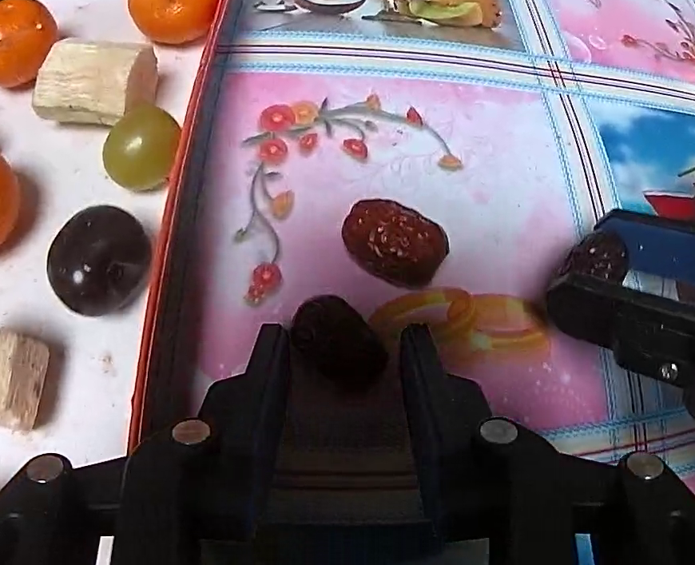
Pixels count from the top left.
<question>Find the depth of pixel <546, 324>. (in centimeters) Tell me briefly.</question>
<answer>The distance between the lens and pixel <546, 324> is 14.0 cm.</answer>
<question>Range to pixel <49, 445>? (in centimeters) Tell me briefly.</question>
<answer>The camera sees pixel <49, 445> at a depth of 11.1 cm.</answer>
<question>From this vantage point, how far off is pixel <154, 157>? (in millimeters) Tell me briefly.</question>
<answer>The distance between the lens and pixel <154, 157> is 130 mm.</answer>
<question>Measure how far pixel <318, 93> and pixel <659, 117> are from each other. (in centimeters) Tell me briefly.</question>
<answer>In the real scene, pixel <318, 93> and pixel <659, 117> are separated by 15.1 cm, point to point.</answer>
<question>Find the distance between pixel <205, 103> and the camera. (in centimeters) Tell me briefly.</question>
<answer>Measured from the camera, pixel <205, 103> is 16.1 cm away.</answer>
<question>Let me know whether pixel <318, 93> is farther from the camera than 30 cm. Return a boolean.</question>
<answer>false</answer>
